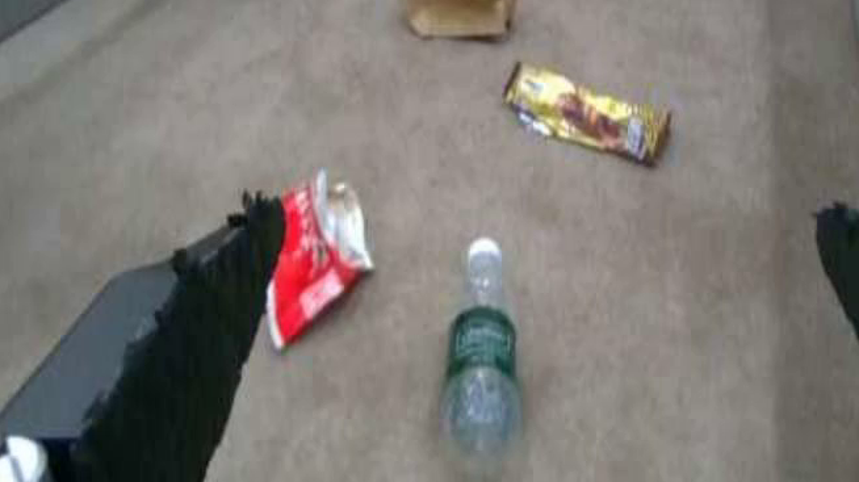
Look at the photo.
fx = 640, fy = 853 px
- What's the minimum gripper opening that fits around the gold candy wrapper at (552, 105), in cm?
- 5.9 cm
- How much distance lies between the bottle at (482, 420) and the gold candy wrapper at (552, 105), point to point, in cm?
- 40.0 cm
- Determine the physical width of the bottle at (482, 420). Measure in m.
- 0.051 m
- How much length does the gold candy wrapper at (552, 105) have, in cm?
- 20.4 cm
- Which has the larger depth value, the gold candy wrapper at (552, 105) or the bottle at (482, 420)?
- the gold candy wrapper
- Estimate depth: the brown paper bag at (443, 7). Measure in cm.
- 91.8 cm
